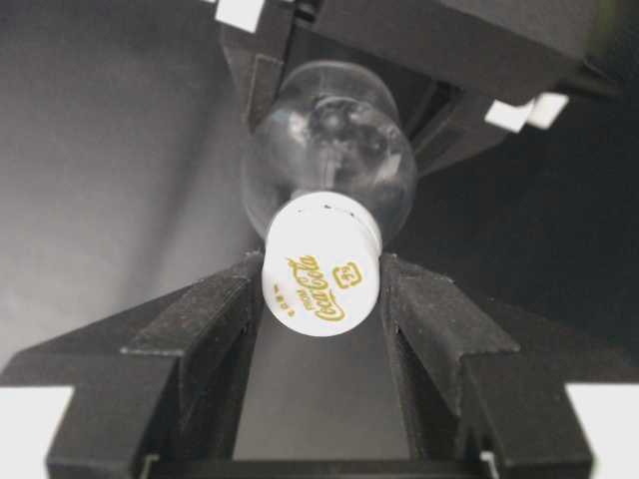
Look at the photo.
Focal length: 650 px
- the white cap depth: 15.1 cm
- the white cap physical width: 2.7 cm
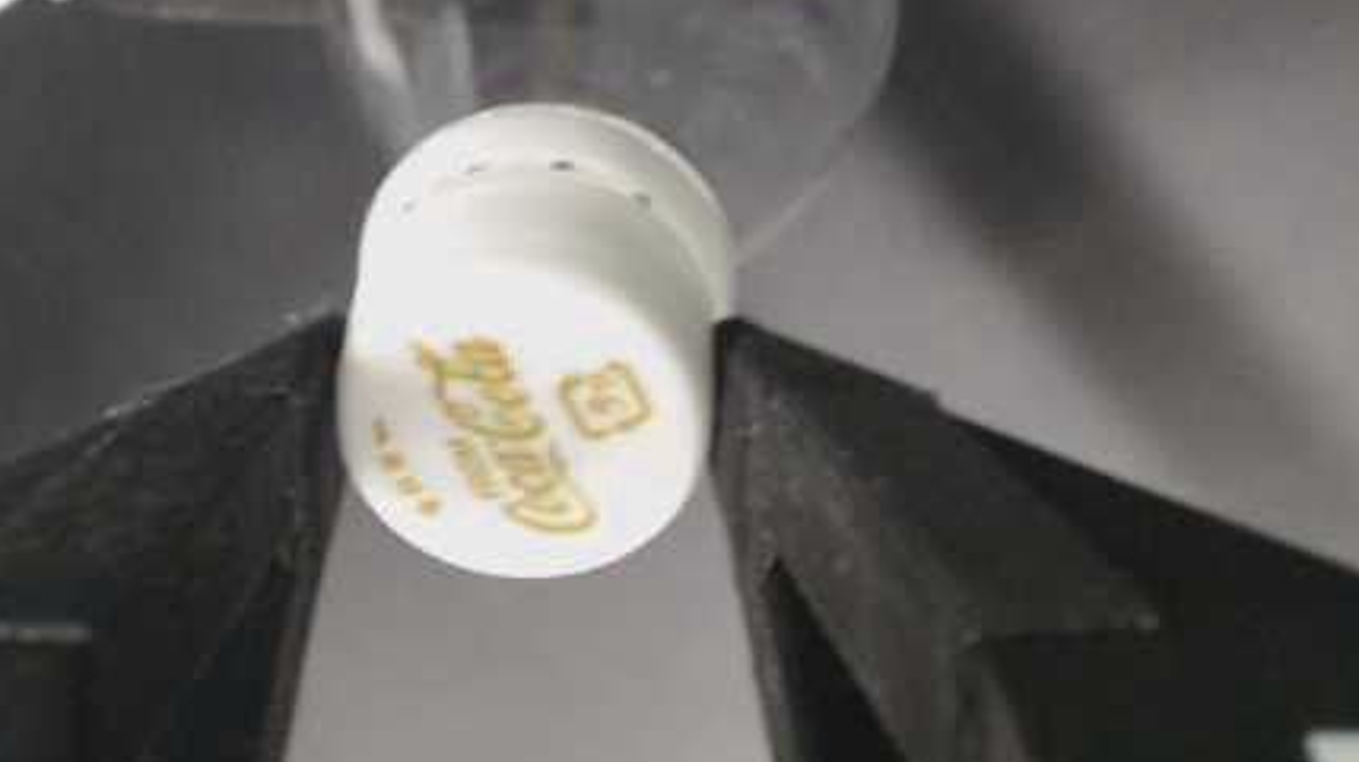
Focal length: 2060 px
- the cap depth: 15.4 cm
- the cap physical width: 2.7 cm
